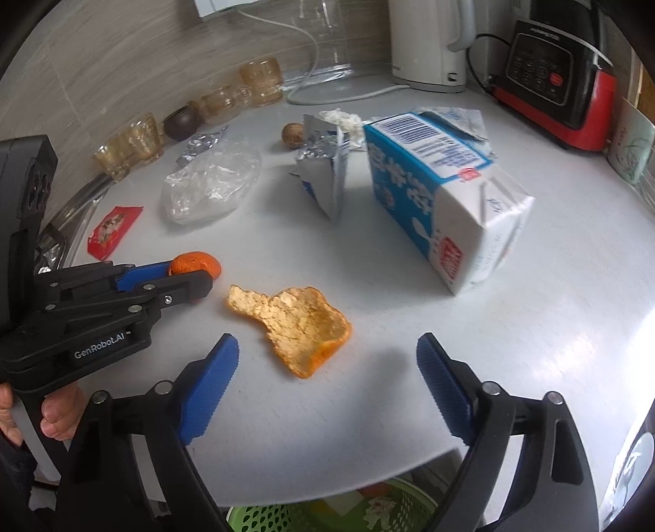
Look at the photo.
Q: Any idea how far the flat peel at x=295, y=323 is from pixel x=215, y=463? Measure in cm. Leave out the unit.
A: 10.0
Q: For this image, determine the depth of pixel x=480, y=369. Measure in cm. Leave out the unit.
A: 11.0
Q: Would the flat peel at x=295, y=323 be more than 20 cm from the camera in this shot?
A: nope
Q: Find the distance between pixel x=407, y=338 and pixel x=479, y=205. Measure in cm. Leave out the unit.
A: 7.8
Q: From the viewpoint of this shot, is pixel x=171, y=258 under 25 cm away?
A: yep
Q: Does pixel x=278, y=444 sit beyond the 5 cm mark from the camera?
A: yep
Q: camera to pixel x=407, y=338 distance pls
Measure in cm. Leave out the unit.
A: 12.9
